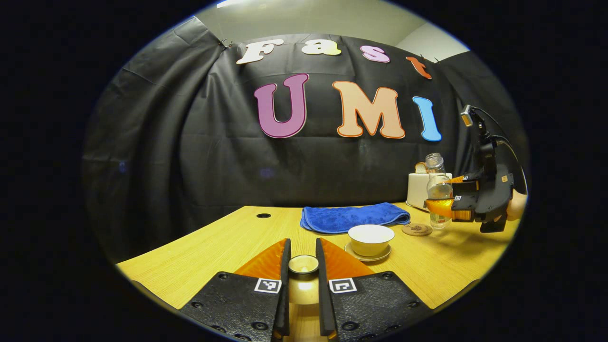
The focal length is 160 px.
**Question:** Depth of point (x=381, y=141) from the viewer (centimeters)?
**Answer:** about 60.4 cm

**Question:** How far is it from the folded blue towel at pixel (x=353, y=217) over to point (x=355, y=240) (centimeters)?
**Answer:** about 18.6 cm

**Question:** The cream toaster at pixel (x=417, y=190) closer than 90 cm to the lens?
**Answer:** yes

